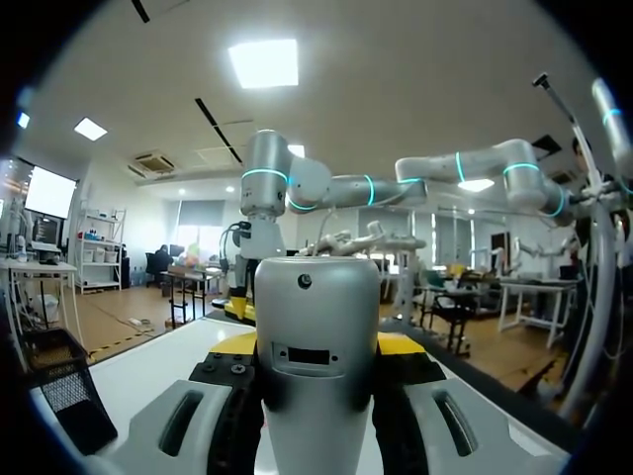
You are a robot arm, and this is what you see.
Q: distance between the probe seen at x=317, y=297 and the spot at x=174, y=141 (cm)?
360 cm or so.

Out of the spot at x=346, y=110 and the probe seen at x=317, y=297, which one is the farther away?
It would be the spot at x=346, y=110.

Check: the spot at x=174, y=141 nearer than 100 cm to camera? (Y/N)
N

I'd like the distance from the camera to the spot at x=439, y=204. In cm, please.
442 cm or so.

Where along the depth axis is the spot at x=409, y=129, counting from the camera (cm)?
221 cm, roughly.

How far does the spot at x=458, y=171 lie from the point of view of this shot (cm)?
The depth is 50 cm.

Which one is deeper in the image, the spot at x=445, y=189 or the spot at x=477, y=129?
I'd go with the spot at x=445, y=189.

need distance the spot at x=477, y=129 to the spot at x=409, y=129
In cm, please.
Somewhere around 94 cm.

